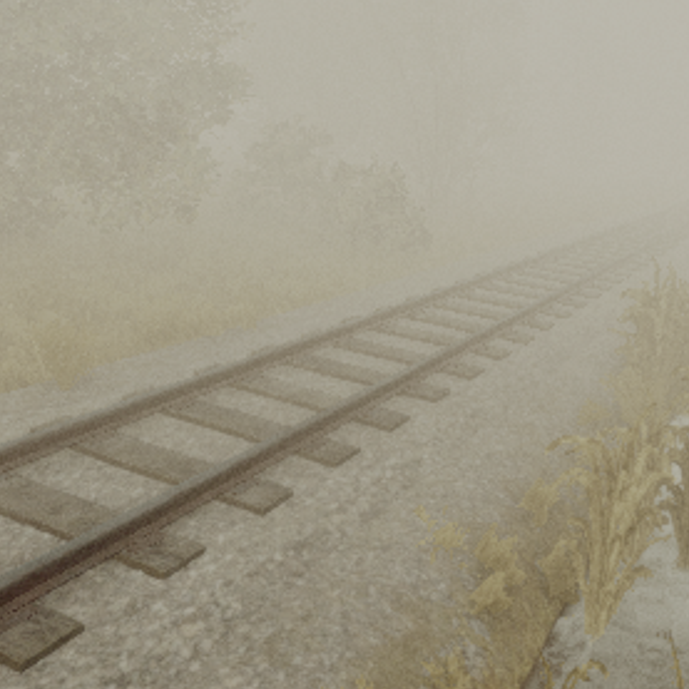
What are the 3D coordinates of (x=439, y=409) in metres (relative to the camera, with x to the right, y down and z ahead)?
(1.07, 0.65, 8.85)

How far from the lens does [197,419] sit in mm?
8147

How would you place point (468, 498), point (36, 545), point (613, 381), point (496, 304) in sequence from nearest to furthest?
point (36, 545)
point (468, 498)
point (613, 381)
point (496, 304)

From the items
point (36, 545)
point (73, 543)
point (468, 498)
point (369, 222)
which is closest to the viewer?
point (73, 543)

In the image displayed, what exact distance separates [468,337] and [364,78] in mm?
25682

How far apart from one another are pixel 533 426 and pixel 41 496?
4.85 m

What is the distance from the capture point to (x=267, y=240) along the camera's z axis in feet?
64.8

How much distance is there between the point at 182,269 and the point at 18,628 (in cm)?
1144

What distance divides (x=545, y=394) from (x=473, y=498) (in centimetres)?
308

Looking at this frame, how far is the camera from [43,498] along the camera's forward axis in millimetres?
6606

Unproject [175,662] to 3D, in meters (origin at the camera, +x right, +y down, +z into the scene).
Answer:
(-0.89, 1.74, 5.21)

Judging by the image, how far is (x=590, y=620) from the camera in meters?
6.46

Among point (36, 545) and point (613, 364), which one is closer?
point (36, 545)

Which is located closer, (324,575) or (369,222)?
(324,575)

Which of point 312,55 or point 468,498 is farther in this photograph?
point 312,55

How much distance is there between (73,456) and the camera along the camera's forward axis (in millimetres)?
7418

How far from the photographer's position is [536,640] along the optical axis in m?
6.34

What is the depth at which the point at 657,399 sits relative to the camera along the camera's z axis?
9.41 meters

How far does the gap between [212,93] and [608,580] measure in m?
15.4

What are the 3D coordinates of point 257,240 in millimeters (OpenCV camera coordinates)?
(-1944, -2565, 19219)

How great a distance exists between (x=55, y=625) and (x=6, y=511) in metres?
1.49

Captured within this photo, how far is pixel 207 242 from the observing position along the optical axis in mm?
17795
